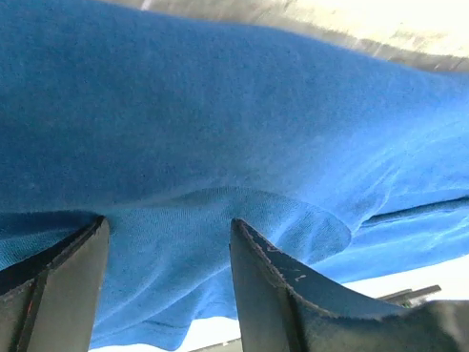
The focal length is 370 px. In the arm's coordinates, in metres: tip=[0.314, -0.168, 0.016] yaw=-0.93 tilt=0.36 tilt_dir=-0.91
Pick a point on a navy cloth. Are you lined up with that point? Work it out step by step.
Navy cloth: pixel (40, 109)
Where the gripper would land: (166, 225)
Offset right in the picture ≈ -0.030 m
Offset up in the picture ≈ 0.074 m
Picture right, in the arm's axes = (cos(yaw), sin(yaw)) = (cos(-0.93), sin(-0.93)) = (0.598, -0.802)
Picture up, in the arm's axes = (-sin(yaw), cos(yaw)) = (0.802, 0.598)
Move = offset right · picture right + offset up · picture up = -0.030 · (0.598, -0.802) + 0.074 · (0.802, 0.598) = (0.041, 0.068) m
Target = tip + move = (0.314, -0.168) + (0.041, 0.068) = (0.355, -0.100) m
Distance to move = √(0.041² + 0.068²) = 0.079 m
Lined up (within 0.02 m)? 0.079 ≥ 0.02, so no
